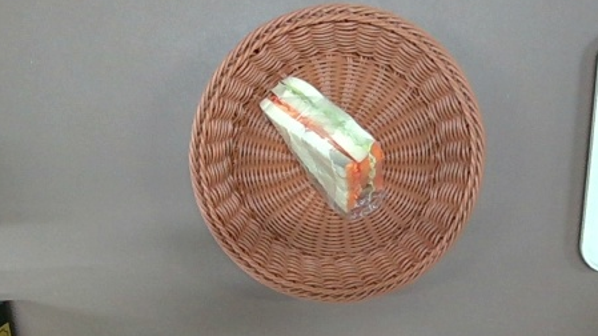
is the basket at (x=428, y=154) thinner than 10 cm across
No

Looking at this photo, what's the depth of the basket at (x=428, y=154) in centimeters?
About 55.4 cm

